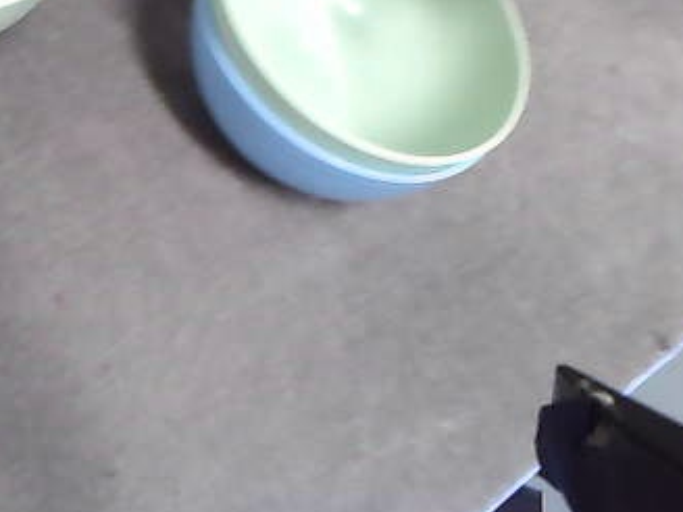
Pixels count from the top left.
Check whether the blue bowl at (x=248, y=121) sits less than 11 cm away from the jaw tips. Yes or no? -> No
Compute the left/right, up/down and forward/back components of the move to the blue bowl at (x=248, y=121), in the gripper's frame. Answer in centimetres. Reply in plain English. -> The hand-frame displacement from the fingertips to the blue bowl at (x=248, y=121) is 0.7 cm to the right, 2.1 cm down and 22.9 cm forward.
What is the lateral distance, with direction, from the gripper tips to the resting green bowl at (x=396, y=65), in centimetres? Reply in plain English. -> The lateral offset of the resting green bowl at (x=396, y=65) from the gripper fingertips is 7.6 cm to the right.
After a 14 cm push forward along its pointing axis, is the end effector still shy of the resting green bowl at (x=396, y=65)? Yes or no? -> Yes
